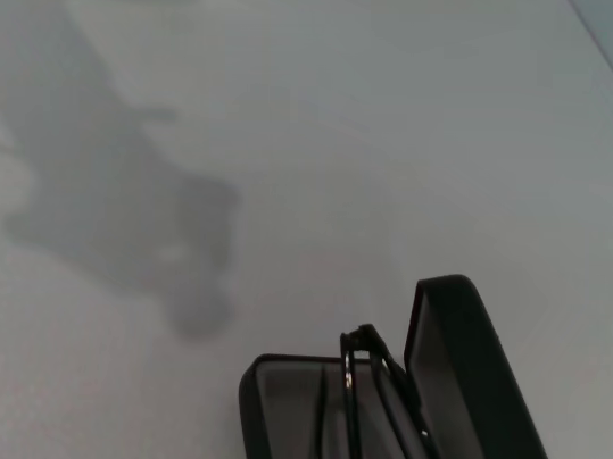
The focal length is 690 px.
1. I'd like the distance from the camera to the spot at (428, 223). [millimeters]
Around 309 millimeters
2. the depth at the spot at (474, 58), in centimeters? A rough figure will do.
Around 42 centimeters
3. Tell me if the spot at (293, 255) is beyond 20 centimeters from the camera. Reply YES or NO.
YES
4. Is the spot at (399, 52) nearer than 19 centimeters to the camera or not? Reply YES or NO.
NO
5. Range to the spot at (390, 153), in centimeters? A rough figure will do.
Around 33 centimeters
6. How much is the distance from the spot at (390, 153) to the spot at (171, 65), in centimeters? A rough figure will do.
Around 11 centimeters
